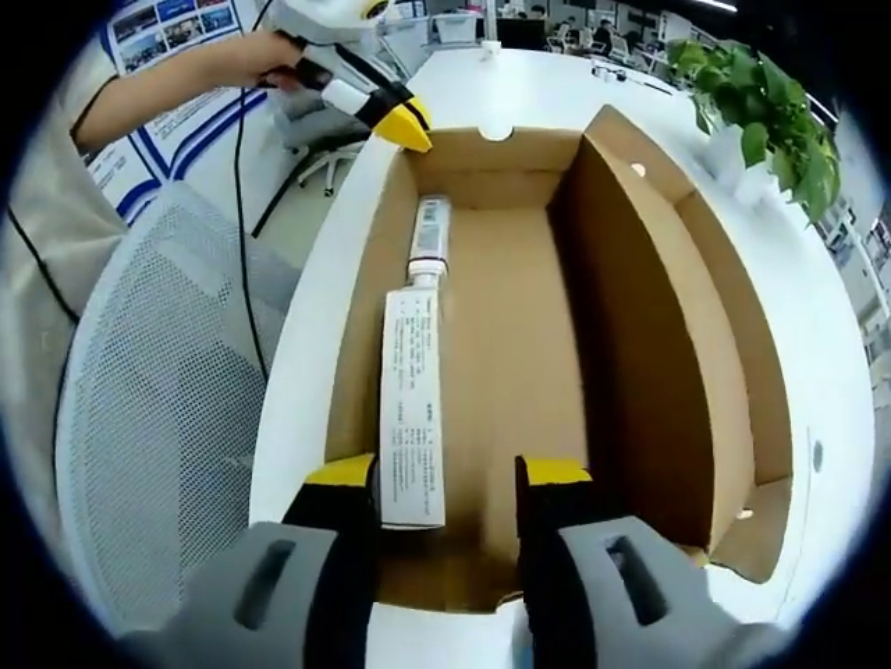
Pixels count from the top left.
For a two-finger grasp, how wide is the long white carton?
approx. 2.6 cm
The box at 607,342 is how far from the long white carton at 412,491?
approx. 15.2 cm
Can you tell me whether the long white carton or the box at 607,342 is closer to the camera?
the long white carton
